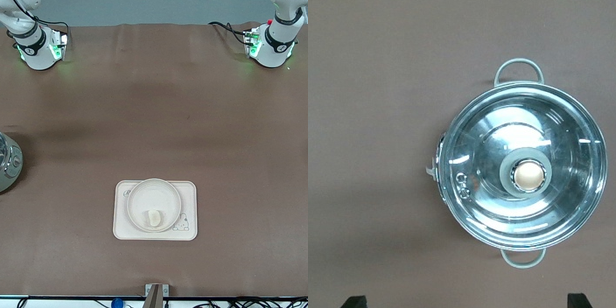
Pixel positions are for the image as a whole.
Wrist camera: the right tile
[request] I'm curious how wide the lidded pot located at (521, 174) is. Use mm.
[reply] 246
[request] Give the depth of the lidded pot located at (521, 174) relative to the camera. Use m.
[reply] 0.432
